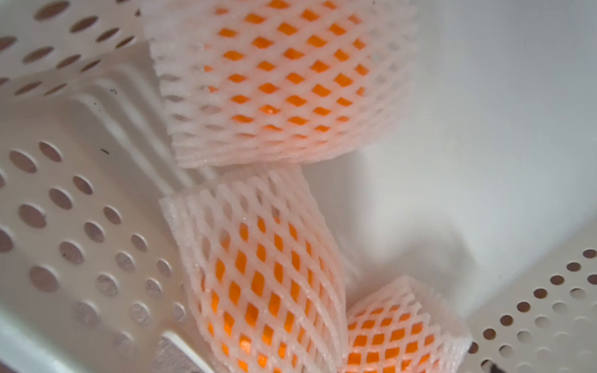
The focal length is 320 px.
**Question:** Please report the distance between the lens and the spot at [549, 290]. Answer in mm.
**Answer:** 192 mm.

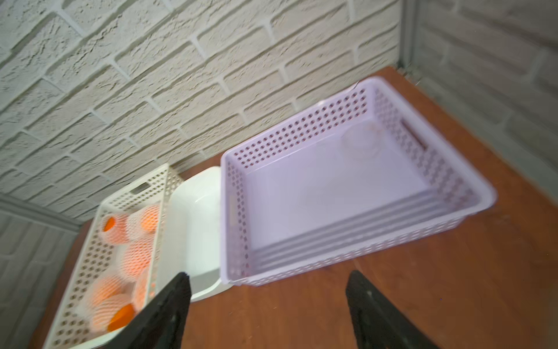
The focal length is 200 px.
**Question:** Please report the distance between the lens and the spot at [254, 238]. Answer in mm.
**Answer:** 382 mm.

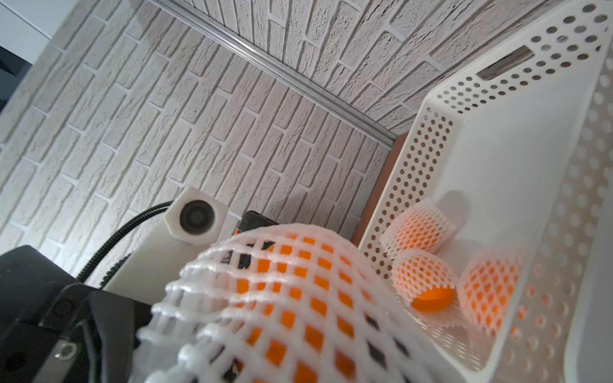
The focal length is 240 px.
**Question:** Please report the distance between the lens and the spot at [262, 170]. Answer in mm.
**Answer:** 684 mm.

